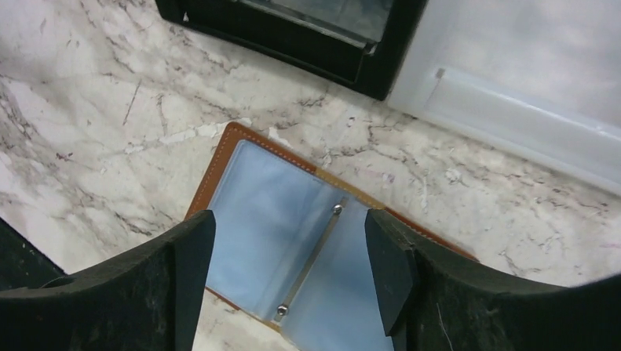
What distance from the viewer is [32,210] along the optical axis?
0.803 feet

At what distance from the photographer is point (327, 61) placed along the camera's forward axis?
0.489 ft

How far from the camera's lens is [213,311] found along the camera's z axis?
0.731ft

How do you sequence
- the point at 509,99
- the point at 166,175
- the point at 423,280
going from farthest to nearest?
the point at 166,175 > the point at 509,99 > the point at 423,280

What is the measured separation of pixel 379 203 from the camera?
0.620 feet

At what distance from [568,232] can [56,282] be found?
21.0 centimetres

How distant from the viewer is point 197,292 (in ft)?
0.401

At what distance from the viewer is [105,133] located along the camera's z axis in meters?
0.222

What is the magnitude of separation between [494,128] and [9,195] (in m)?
0.321

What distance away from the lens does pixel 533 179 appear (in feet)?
0.564

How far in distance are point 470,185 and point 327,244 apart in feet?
0.272

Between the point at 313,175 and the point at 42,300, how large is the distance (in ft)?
0.493

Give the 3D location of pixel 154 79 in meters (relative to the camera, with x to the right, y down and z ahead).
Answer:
(-0.097, -0.060, 0.209)

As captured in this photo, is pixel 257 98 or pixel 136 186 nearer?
pixel 257 98

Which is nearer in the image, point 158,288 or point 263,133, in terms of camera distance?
point 158,288

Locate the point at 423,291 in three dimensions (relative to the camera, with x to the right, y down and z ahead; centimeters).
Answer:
(2.8, 2.9, 8.3)

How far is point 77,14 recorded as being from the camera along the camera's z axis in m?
0.215

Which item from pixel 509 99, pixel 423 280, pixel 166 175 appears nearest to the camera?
pixel 423 280

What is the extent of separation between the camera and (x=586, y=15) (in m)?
0.156

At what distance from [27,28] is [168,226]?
0.542 feet

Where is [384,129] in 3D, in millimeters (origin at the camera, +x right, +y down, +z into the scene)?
(40, -25, 184)

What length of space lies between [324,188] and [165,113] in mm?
111

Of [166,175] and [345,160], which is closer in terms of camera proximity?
[345,160]
